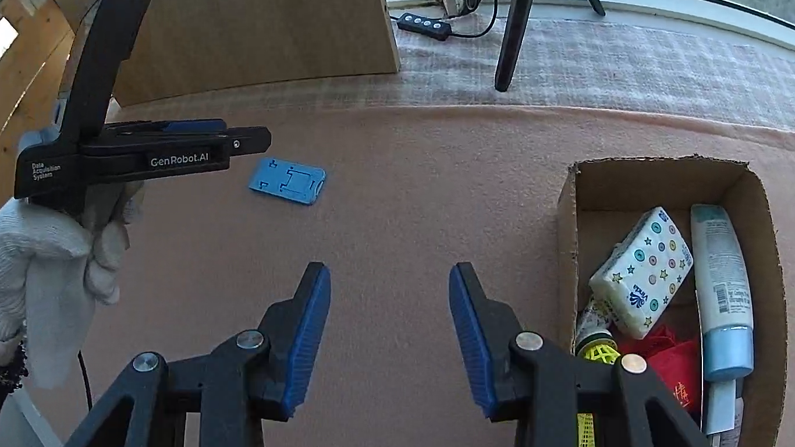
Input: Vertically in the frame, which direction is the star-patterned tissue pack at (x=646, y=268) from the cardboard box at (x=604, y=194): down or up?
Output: Down.
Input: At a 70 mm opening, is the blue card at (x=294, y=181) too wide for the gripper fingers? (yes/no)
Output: No.
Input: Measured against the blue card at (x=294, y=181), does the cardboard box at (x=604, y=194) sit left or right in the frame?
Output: Right.
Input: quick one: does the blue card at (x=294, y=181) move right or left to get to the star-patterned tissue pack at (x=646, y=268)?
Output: Right.
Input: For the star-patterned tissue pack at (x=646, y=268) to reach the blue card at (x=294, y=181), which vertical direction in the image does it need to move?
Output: Up.
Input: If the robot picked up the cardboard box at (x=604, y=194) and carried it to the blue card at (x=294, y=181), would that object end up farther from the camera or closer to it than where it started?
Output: Farther.
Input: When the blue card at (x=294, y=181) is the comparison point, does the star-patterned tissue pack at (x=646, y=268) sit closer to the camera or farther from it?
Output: Closer.
